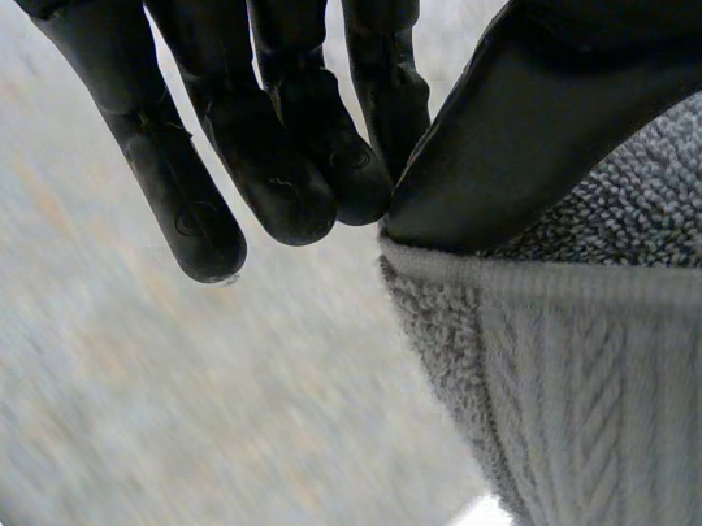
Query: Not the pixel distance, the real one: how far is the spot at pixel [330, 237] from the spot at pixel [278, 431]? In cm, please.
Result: 24.0 cm
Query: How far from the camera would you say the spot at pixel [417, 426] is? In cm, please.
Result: 62.3 cm
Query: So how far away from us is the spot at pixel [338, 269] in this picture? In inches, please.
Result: 24.8 in
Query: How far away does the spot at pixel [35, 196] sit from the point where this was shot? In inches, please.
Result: 22.6 in
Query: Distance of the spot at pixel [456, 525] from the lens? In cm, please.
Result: 60.8 cm
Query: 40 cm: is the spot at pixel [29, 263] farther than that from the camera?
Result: Yes
